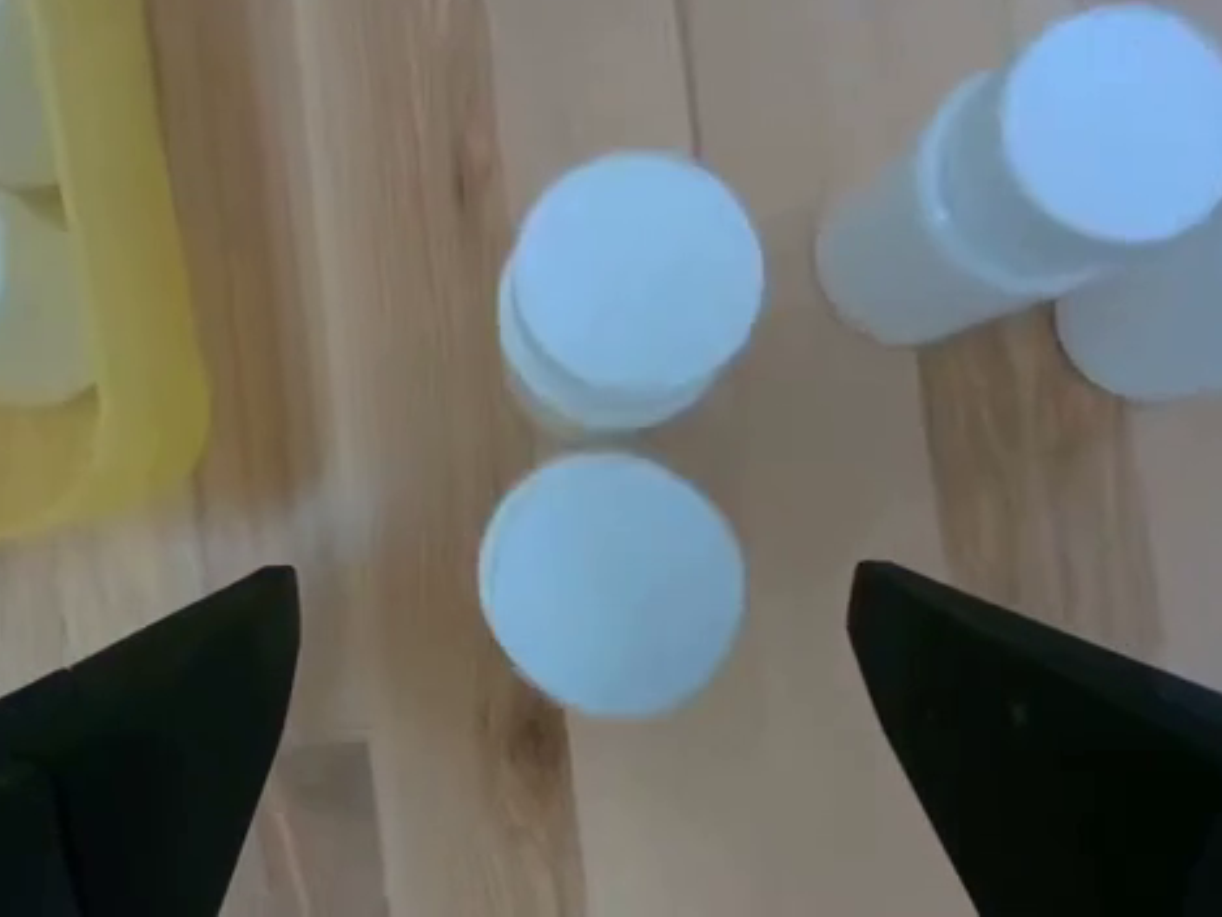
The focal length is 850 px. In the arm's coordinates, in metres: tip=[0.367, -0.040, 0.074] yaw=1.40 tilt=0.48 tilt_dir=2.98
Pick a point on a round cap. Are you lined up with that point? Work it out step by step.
Round cap: at (613, 561)
Spot straight below the gripper: (580, 602)
Gap right in the image ≈ 0.004 m
Gap up in the image ≈ 0.006 m
Image right, in the arm's axes = (cos(yaw), sin(yaw)) = (cos(1.40), sin(1.40)) = (0.170, 0.985)
Image up, in the arm's axes = (-sin(yaw), cos(yaw)) = (-0.985, 0.170)
Move = gap right × image right + gap up × image up = 0.004 × (0.170, 0.985) + 0.006 × (-0.985, 0.170) = (-0.005, 0.005) m
New position = tip + move = (0.367, -0.040) + (-0.005, 0.005) = (0.362, -0.035) m
Length of the move = √((-0.005)² + 0.005²) = 0.007 m
Lined up (within 0.02 m)? 0.007 < 0.02, so yes
